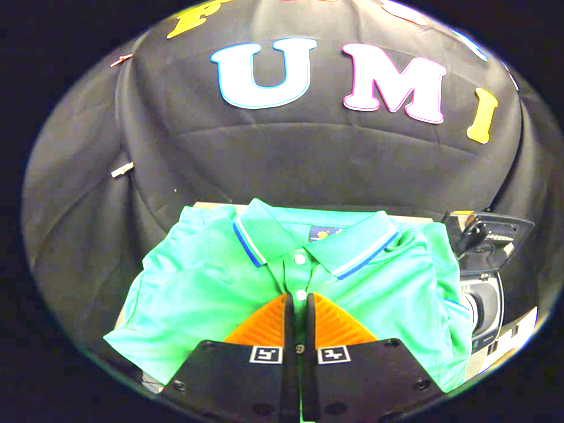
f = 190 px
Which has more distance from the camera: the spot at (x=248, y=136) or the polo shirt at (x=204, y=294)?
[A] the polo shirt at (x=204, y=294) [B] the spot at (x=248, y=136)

[B] the spot at (x=248, y=136)

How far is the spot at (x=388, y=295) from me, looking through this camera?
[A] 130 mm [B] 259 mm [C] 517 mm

[A] 130 mm

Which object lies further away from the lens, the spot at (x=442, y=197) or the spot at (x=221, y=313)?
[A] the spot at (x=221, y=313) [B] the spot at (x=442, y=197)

[B] the spot at (x=442, y=197)

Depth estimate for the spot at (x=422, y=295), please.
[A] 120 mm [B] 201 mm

[A] 120 mm

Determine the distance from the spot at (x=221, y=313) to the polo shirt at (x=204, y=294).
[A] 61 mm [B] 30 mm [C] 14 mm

[B] 30 mm

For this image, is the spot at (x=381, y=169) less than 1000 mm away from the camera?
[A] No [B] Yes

[B] Yes

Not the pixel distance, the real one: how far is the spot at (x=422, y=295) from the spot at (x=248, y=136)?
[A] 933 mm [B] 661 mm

[B] 661 mm

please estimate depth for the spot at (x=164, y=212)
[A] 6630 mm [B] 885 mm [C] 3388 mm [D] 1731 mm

[B] 885 mm

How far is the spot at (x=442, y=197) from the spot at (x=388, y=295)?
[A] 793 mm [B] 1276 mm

[A] 793 mm

